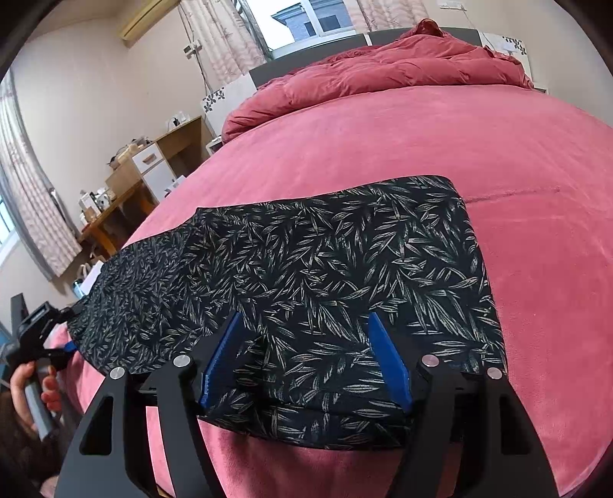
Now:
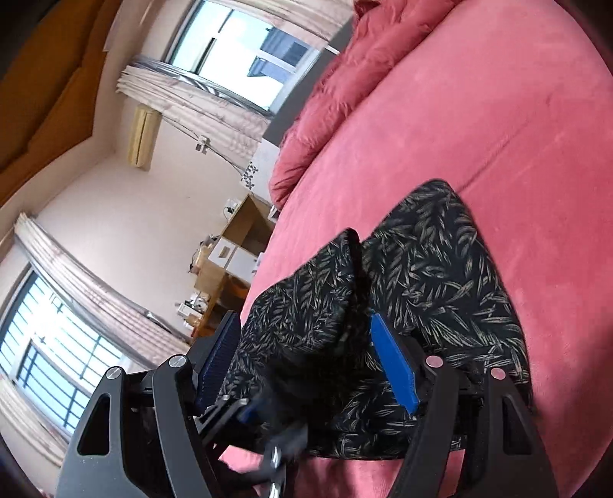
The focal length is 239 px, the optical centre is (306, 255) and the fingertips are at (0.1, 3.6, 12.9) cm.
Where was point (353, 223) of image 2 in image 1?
[322, 179]
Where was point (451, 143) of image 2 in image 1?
[456, 165]
